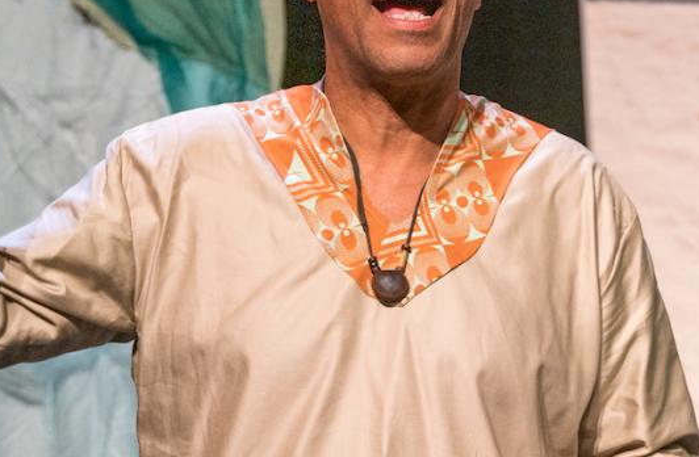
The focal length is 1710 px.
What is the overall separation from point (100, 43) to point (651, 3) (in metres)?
1.00

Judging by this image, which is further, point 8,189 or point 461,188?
point 8,189

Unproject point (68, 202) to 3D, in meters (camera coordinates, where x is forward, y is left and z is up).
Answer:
(1.69, 0.27, 0.02)

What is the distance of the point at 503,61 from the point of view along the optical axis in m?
3.15

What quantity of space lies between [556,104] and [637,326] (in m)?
1.48

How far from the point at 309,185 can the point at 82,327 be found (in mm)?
261

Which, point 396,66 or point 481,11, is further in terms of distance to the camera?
point 481,11

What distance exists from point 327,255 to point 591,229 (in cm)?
29

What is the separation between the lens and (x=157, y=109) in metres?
3.11

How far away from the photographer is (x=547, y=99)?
3.15 m

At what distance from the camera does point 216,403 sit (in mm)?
1579

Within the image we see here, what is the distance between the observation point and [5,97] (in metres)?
3.09

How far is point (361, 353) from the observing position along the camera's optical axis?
1573 mm

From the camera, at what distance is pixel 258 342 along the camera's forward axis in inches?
62.2

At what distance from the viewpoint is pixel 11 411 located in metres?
3.03

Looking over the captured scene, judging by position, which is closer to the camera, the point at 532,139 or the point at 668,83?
the point at 532,139

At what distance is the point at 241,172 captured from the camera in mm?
1702

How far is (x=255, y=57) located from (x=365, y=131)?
54.3 inches

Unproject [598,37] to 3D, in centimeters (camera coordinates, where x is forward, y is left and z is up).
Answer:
(312, -46, 35)

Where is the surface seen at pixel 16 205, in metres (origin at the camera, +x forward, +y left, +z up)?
(3.08, 0.59, 0.04)

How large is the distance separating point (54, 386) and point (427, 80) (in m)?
1.49
